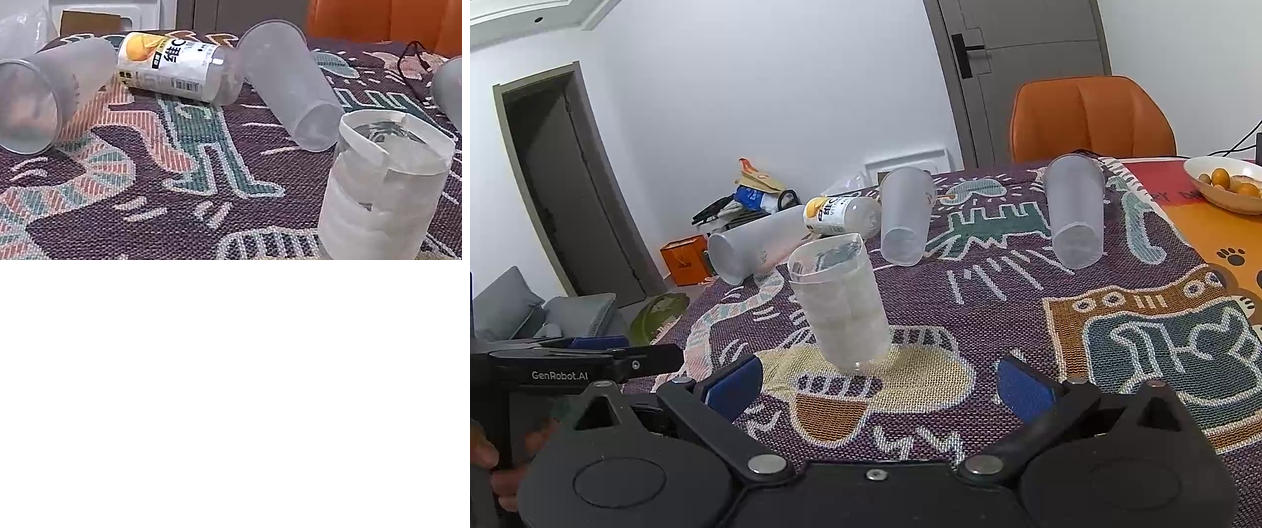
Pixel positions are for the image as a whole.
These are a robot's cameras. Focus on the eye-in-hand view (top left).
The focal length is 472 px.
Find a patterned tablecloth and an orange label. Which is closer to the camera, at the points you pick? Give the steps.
Patterned tablecloth: at (115, 232), depth ≈ 31.2 cm
Orange label: at (177, 64), depth ≈ 46.3 cm
Comparison: 31.2 < 46.3
Closer: patterned tablecloth
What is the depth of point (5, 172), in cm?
35.6
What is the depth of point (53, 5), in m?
1.689
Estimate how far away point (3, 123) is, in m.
0.369
